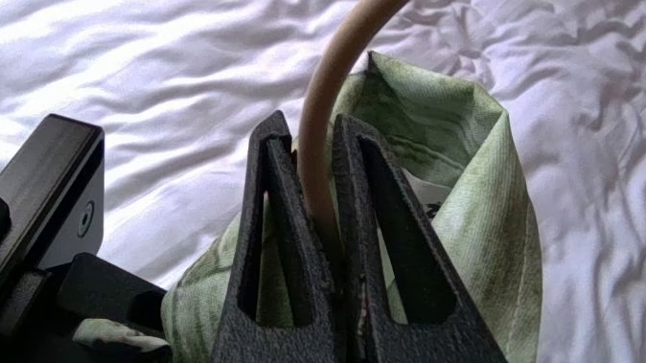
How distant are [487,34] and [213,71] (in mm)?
290

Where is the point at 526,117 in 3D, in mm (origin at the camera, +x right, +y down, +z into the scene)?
(195, -63, 617)

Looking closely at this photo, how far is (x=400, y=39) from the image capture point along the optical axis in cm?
60.8

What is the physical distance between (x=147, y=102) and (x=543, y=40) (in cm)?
41.2

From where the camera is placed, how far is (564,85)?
641mm

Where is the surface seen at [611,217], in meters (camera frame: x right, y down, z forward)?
(0.265, 0.033, 0.598)

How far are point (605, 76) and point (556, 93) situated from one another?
0.068m

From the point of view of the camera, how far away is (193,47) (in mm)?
545

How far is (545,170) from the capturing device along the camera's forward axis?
0.597 meters

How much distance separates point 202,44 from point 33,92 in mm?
151

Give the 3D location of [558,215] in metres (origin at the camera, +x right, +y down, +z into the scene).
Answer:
(0.212, 0.030, 0.583)

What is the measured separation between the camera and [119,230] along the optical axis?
47.4 centimetres

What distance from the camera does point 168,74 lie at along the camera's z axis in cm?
53.0

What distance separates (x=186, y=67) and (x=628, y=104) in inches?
17.62

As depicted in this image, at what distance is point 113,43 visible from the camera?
0.526m

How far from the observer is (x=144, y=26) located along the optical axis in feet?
1.771

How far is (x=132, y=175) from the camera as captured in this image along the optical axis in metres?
0.491

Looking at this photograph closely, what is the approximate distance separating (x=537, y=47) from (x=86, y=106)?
1.478ft
